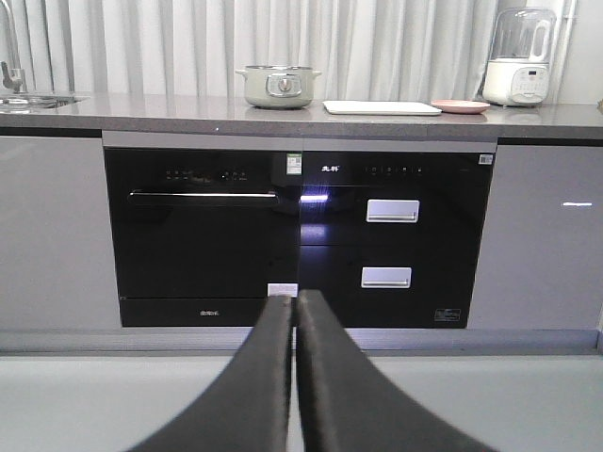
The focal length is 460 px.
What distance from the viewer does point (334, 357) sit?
8.5 cm

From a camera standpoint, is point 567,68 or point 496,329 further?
point 567,68

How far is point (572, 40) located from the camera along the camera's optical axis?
1920mm

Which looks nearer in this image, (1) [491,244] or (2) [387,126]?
(2) [387,126]

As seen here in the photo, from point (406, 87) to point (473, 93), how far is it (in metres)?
0.28

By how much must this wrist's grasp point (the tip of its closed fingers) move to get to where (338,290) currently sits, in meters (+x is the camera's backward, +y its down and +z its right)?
(-1.457, 0.259, 0.160)

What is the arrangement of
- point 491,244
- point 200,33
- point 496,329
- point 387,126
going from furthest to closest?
point 200,33
point 496,329
point 491,244
point 387,126

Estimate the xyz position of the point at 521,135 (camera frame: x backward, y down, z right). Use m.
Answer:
(-1.403, -0.209, 0.685)

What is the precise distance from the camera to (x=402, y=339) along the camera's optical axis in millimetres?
1657

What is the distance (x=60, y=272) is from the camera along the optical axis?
1.50 metres

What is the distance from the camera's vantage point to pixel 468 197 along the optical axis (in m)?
1.48

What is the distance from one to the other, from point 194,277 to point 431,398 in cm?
83.6

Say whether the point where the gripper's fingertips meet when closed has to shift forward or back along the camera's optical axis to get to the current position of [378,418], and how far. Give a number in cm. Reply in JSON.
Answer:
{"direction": "back", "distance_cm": 5.5}

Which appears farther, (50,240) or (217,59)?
(217,59)

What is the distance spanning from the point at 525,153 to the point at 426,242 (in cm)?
40.1

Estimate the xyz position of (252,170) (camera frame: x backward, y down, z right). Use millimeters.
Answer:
(-1423, -105, -120)

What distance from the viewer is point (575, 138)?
141.8 centimetres

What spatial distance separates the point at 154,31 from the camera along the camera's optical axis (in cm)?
188.6

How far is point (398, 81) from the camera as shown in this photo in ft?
6.42

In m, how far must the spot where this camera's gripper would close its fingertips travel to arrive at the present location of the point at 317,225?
1.38

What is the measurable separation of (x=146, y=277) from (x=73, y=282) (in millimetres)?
231

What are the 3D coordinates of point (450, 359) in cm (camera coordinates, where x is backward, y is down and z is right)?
(-165.3, 54.2, 56.0)

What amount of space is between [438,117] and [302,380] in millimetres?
1507

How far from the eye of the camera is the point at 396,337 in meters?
1.65

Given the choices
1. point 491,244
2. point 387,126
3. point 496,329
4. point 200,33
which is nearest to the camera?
point 387,126

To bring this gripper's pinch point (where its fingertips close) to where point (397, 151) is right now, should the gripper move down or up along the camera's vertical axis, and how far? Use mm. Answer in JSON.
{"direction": "up", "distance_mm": 194}

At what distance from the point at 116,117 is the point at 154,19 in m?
0.71
